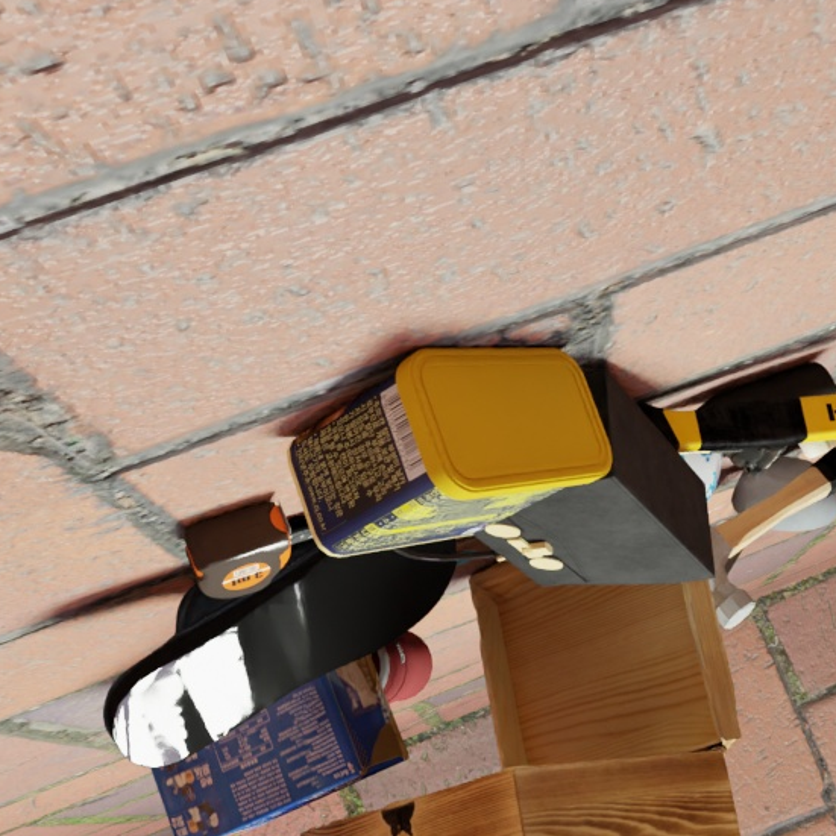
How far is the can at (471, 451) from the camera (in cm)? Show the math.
Edges: (305, 509), (590, 386)
Physical span across the line of sight ≈ 16.3 cm
Apparent span = √((590 - 305)² + (509 - 386)²) = 310 px
Focal length ≈ 1390 px
Depth = focal length · physical span / apparent span = 1390 · 16.3 / 310 = 73.1 cm
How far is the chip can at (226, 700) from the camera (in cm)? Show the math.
Edges: (120, 737), (378, 662)
Physical span across the line of sight ≈ 23.6 cm
Apparent span = √((378 - 120)² + (737 - 662)²) = 269 px
Depth = focal length · physical span / apparent span = 1390 · 23.6 / 269 = 121.9 cm
